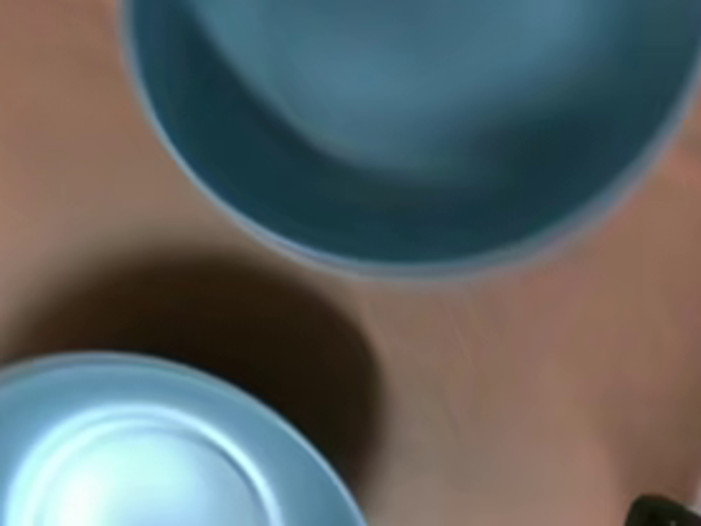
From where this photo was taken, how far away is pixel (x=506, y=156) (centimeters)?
30.7 centimeters

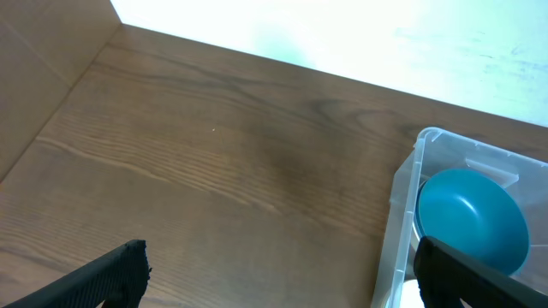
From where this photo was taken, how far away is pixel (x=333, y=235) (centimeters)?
49.8 centimeters

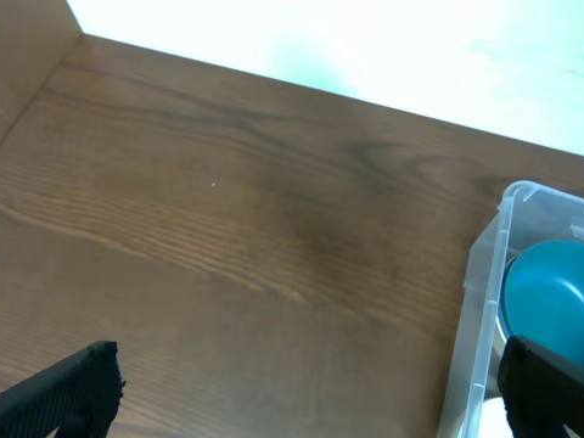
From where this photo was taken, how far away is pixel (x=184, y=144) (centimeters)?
60.9 centimeters

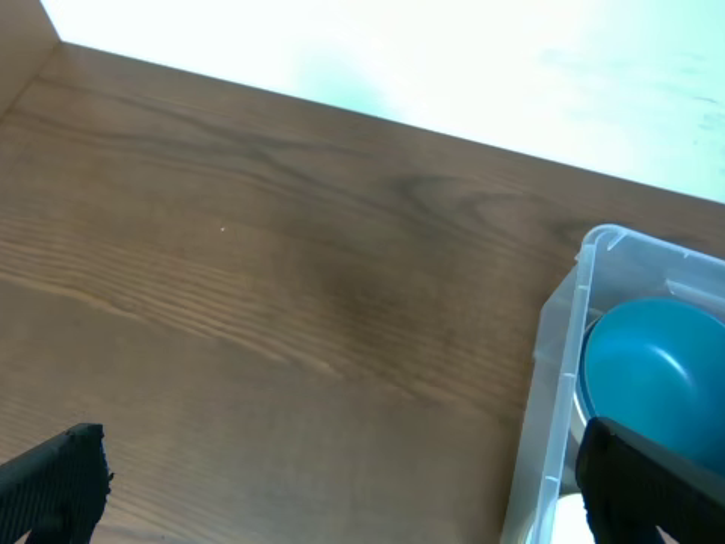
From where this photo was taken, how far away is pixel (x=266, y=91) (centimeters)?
66.5 centimeters

